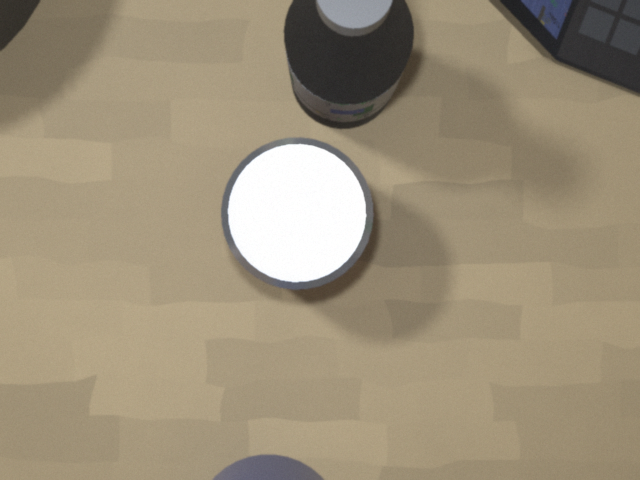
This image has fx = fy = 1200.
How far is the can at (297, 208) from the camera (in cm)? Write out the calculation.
True span: about 7.3 cm
Endpoints: (297, 137), (297, 289)
Apparent span = 289 - 137 = 152 px
Depth = focal length * true span / apparent span = 1200 * 7.3 / 152 = 57.6 cm
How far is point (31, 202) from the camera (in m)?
0.688
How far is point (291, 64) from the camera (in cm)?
55.1
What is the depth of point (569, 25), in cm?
67.7
